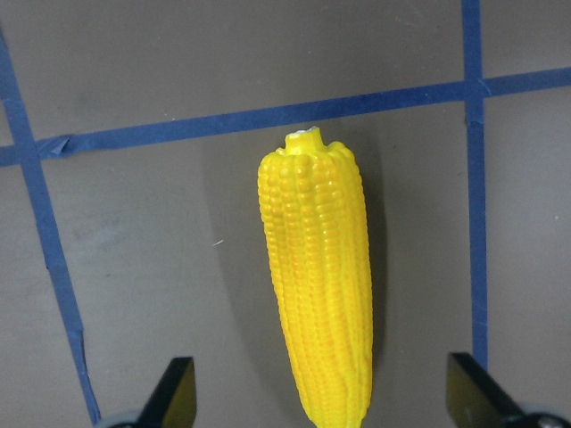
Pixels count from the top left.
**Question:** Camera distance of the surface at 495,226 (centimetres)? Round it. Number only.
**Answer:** 24

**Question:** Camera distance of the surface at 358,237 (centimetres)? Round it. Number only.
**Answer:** 19

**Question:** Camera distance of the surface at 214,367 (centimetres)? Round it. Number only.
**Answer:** 25

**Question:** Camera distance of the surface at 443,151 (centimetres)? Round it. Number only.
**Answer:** 23

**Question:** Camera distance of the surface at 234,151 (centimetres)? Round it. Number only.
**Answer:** 22

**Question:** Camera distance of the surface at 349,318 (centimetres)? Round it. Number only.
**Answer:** 20

